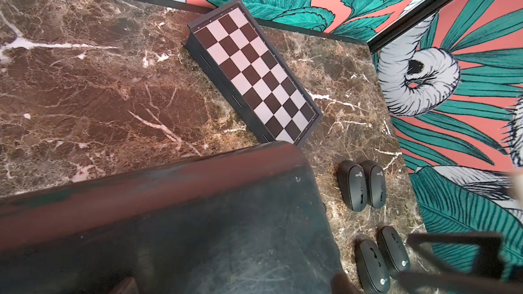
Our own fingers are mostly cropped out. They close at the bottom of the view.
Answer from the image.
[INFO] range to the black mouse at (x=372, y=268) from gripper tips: 41 cm.
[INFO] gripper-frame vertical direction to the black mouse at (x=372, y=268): Down.
